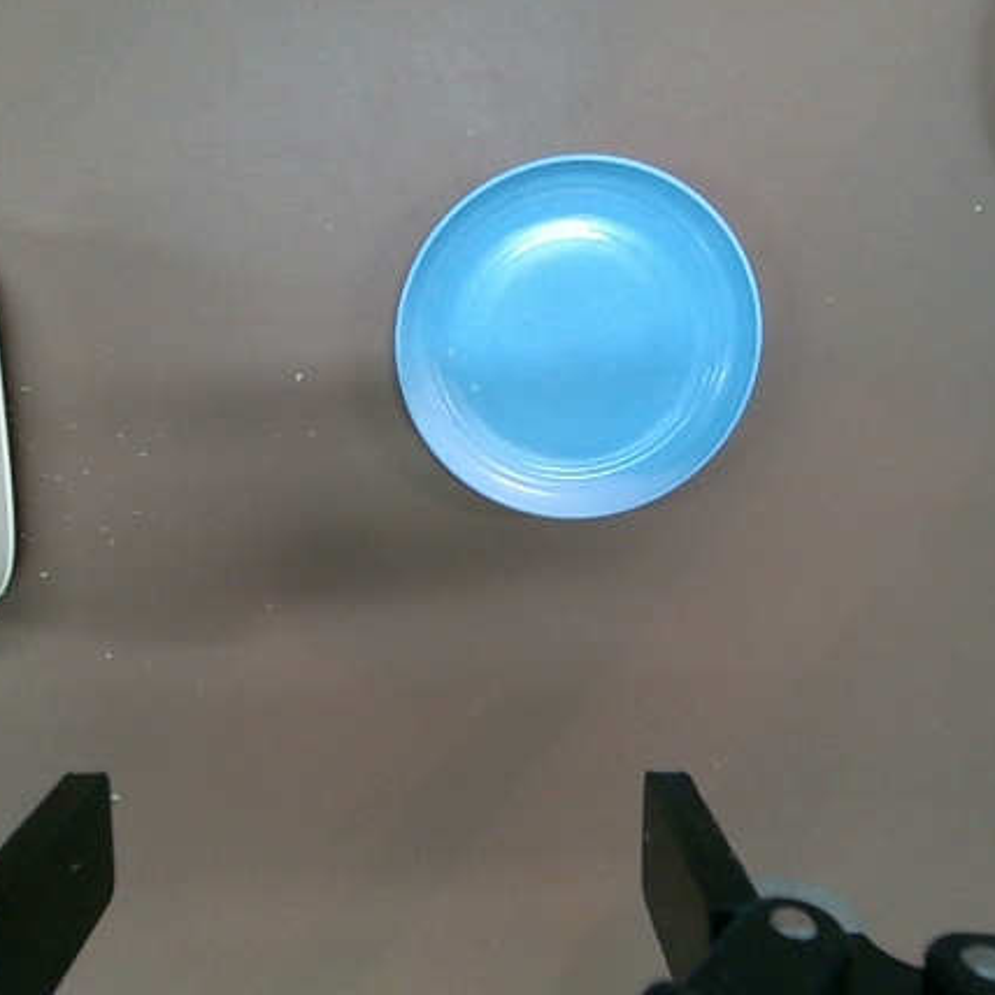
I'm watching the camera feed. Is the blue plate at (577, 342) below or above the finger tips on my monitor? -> above
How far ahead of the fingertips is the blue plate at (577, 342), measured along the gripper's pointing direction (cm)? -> 35.0
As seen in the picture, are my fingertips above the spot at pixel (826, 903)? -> yes
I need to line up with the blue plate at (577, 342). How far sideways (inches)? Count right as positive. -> 3.5
